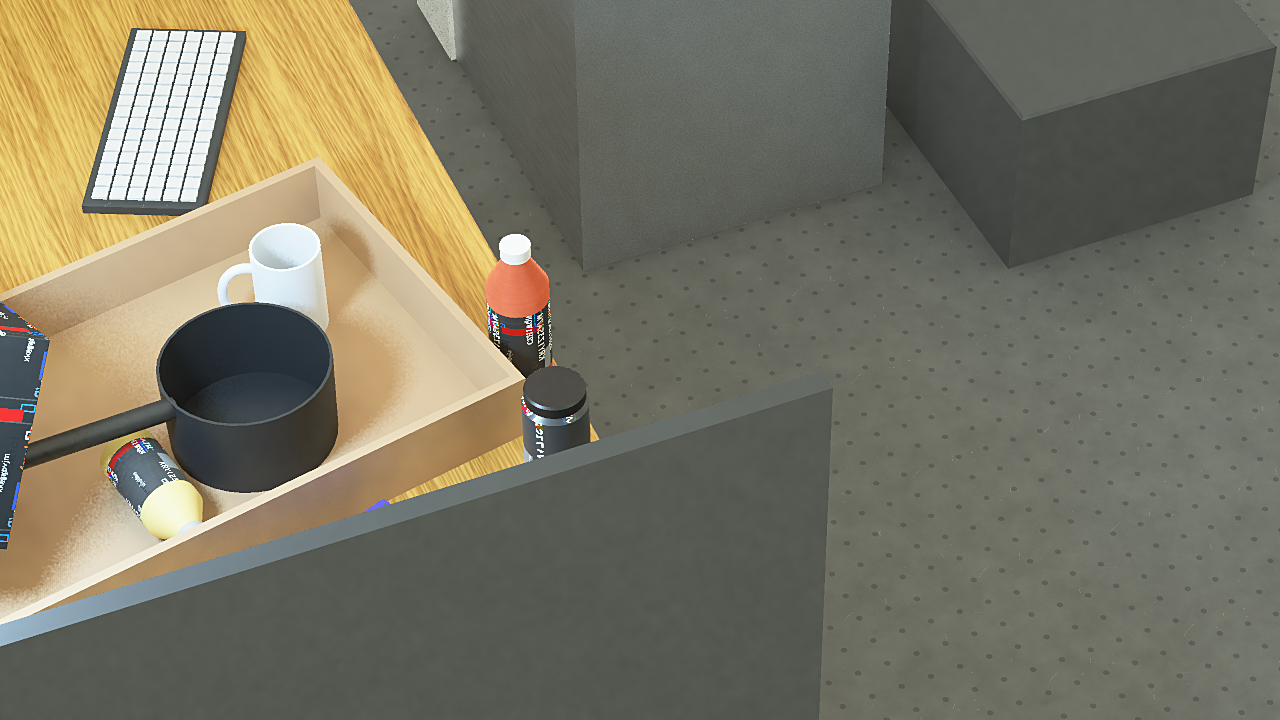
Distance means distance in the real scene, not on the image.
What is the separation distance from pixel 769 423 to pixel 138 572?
2.435 feet

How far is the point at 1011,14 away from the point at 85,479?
5.647 ft

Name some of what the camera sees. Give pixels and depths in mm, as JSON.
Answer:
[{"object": "pot", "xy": [232, 400], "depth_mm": 3093}]

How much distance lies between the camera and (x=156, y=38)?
348.9cm

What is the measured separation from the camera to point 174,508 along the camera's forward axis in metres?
2.92

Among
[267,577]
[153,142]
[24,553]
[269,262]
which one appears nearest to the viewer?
[267,577]

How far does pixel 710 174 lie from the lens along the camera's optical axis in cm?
427.4

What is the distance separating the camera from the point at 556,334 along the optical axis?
4217 mm

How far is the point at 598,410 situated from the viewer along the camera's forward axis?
4112 mm

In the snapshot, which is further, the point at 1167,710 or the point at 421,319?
the point at 1167,710

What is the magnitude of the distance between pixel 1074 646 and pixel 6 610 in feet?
4.74

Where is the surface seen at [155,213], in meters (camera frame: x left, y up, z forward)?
(0.512, 0.155, 3.298)

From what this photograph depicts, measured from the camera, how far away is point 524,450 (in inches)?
115.94

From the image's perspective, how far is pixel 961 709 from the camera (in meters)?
3.74

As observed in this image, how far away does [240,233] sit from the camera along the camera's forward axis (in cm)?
323.7

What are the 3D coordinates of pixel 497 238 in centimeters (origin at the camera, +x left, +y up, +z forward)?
(19.9, 17.0, 435.6)

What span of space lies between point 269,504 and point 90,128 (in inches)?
26.83

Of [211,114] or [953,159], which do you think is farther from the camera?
[953,159]
